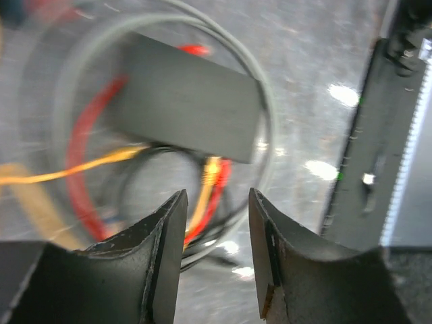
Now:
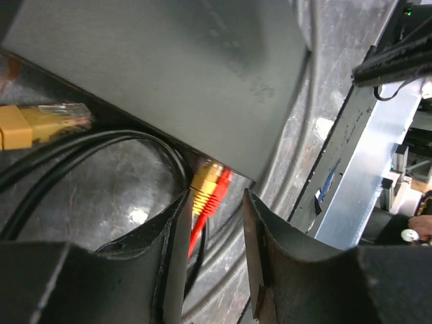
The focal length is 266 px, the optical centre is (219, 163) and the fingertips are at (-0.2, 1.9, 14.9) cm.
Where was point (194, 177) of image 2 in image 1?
[203, 166]
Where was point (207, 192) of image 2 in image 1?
[213, 172]
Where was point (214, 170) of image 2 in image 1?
[214, 160]
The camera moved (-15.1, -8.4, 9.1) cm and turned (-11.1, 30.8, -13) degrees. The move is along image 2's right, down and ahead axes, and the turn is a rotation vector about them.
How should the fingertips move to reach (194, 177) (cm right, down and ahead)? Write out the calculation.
Same point in image 1: (203, 166)
Lens distortion: small
Without the rotation = (203, 166) rotated by (11.1, -30.8, 13) degrees = (43, 84)
Disparity in x = 43 − 194 = -151 px
Pixels from centre = 43 − 219 = -176 px
Depth = (focal length × move right − pixels from centre × move ahead) / disparity = (266 × (-15.1) − (-176) × 9.1) / (-151) = (-4016.6 − (-1601.6)) / (-151) = -2415 / (-151) = 16.0 cm
Right of the camera = (x − centre x) × depth / focal length = (194 − 219) × 16.0 / 266 = -1.5 cm
Down from the camera = (y − centre y) × depth / focal length = (177 − 163) × 16.0 / 266 = 0.8 cm
Offset = (right, down, depth) − fingertips = (-1.5, 0.8, 16.0) − (-0.2, 1.9, 14.9) = (-1.3, -1.1, 1.1) cm
Would closing now pinch that exact spot? maybe
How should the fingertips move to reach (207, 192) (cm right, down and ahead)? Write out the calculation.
Same point in image 1: (213, 172)
Lens distortion: small
Without the rotation = (213, 172) rotated by (11.1, -30.8, 13) degrees = (56, 95)
Disparity in x = 56 − 207 = -151 px
Pixels from centre = 56 − 219 = -163 px
Depth = (focal length × move right − pixels from centre × move ahead) / disparity = (266 × (-15.1) − (-163) × 9.1) / (-151) = (-4016.6 − (-1483.3)) / (-151) = -2533.3 / (-151) = 16.8 cm
Right of the camera = (x − centre x) × depth / focal length = (207 − 219) × 16.8 / 266 = -0.8 cm
Down from the camera = (y − centre y) × depth / focal length = (192 − 163) × 16.8 / 266 = 1.8 cm
Offset = (right, down, depth) − fingertips = (-0.8, 1.8, 16.8) − (-0.2, 1.9, 14.9) = (-0.6, -0.1, 1.9) cm
Would closing now pinch that exact spot? maybe
